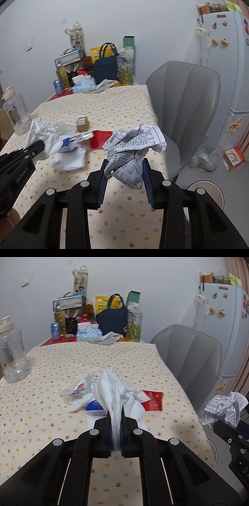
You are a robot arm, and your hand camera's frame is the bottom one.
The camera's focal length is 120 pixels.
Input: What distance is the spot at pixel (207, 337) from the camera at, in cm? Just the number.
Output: 52.1
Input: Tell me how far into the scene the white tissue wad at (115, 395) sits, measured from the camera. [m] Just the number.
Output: 0.107
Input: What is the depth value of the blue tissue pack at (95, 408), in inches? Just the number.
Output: 8.6
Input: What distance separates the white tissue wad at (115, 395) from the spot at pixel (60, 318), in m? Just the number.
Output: 0.822
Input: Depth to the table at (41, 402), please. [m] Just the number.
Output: 0.236
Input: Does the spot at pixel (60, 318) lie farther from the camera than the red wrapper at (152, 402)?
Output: Yes
